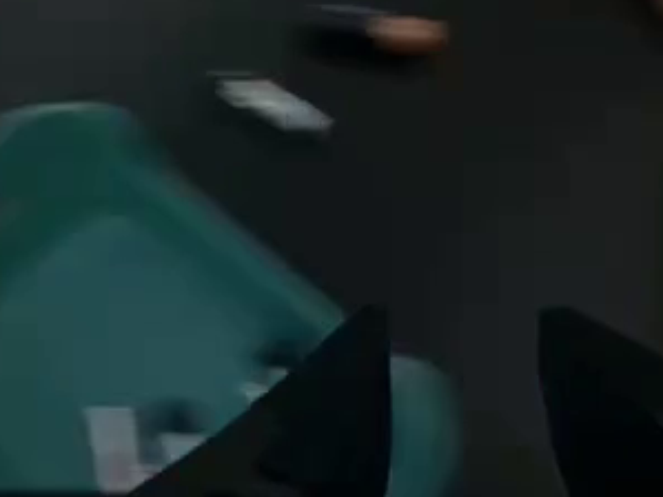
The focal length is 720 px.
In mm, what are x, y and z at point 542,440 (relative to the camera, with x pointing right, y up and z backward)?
(69, -63, -233)

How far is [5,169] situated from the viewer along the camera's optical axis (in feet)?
0.72

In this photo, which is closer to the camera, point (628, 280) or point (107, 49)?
point (628, 280)

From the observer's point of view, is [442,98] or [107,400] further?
[442,98]

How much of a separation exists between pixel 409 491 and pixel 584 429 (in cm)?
10.1

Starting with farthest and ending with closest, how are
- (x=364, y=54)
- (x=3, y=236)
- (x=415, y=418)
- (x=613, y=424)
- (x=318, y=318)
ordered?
(x=364, y=54)
(x=3, y=236)
(x=318, y=318)
(x=415, y=418)
(x=613, y=424)

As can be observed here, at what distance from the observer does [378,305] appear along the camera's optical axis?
0.821 feet

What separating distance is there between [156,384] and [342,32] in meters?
0.15

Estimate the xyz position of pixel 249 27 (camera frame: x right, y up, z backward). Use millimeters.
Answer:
(-33, 89, -290)

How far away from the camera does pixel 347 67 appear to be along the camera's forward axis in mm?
282

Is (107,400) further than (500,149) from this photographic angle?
No

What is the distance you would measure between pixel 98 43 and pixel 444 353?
182mm

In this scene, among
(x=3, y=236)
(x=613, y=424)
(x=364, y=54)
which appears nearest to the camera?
(x=613, y=424)

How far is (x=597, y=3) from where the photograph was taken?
0.945 feet

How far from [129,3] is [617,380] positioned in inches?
10.72

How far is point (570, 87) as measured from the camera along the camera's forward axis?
0.28 m

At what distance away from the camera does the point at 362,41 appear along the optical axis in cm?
28.4

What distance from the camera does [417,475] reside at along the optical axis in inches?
7.06

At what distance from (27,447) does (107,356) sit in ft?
0.12

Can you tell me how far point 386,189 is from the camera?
265 millimetres

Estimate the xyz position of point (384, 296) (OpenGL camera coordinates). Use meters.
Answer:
(0.019, -0.016, -0.251)

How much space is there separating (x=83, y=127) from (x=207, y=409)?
0.10m

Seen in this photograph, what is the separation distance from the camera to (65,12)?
0.30 m
